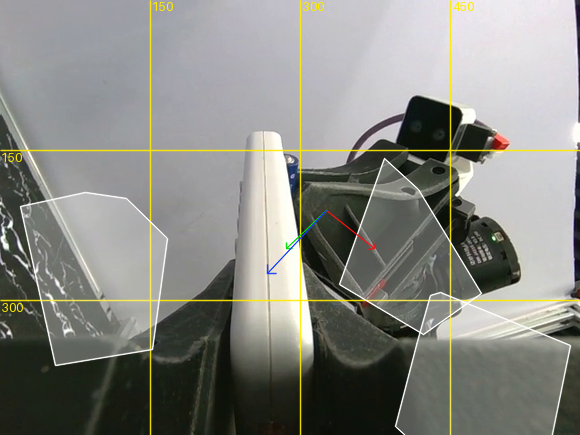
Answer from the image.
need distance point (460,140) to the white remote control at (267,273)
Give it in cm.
About 22.6 cm.
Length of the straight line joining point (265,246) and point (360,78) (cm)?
About 65.2 cm.
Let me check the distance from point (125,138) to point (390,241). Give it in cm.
About 60.9 cm.
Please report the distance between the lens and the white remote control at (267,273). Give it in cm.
About 9.0 cm.
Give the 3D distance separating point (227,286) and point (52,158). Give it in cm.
About 73.1 cm.
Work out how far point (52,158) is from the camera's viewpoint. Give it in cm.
About 69.7 cm.
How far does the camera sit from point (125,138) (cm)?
About 69.6 cm.
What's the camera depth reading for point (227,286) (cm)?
About 11.1 cm.
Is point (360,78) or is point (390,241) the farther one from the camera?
Point (360,78).
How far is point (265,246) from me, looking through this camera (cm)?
About 10.0 cm.
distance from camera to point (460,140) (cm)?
About 27.0 cm.
